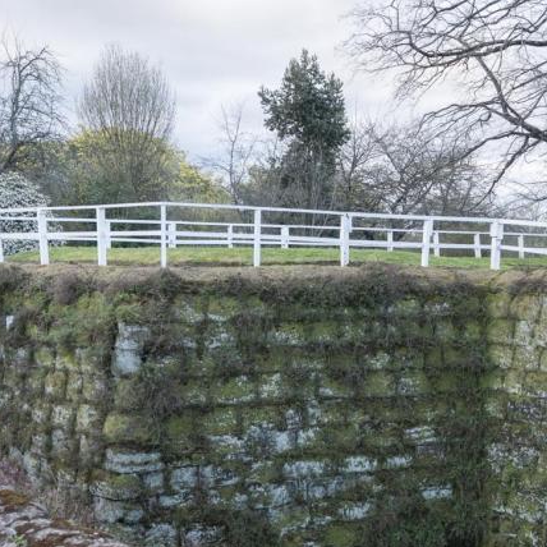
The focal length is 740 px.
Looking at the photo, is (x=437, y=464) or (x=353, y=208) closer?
(x=437, y=464)

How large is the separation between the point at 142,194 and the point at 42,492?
61.1ft

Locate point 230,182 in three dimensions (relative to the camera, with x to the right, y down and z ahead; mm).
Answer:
(-1739, -3739, 30129)

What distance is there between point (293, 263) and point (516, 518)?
168 inches

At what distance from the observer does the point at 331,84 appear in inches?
1046

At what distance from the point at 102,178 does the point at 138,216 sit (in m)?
2.27

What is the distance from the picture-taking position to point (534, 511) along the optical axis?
26.3ft

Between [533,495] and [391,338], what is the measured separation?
91.3 inches

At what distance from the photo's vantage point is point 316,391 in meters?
8.02

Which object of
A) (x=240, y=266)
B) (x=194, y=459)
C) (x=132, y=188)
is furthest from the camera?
(x=132, y=188)

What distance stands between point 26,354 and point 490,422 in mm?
5398

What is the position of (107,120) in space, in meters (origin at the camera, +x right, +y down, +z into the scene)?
(-6.22, -5.76, 27.92)

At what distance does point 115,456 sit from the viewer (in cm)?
732

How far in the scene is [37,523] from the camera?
4.17 meters

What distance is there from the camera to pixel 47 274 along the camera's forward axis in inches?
329

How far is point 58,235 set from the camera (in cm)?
888

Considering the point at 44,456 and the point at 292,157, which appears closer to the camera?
the point at 44,456

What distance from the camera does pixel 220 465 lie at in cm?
764

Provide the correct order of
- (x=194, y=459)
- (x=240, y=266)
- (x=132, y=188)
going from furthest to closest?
1. (x=132, y=188)
2. (x=240, y=266)
3. (x=194, y=459)

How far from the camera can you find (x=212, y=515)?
7578 millimetres

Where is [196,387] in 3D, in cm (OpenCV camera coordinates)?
(-79, 117, 758)

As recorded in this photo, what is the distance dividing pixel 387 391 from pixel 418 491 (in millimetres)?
1199

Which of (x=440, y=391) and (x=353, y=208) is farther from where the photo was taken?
(x=353, y=208)
